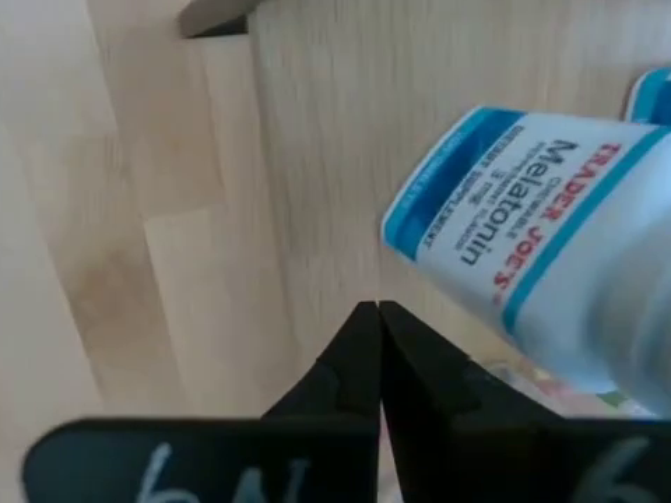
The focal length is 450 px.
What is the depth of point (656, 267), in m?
0.069
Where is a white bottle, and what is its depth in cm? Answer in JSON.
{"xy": [580, 222], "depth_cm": 7.9}
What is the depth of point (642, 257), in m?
0.072
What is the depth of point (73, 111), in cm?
21.8
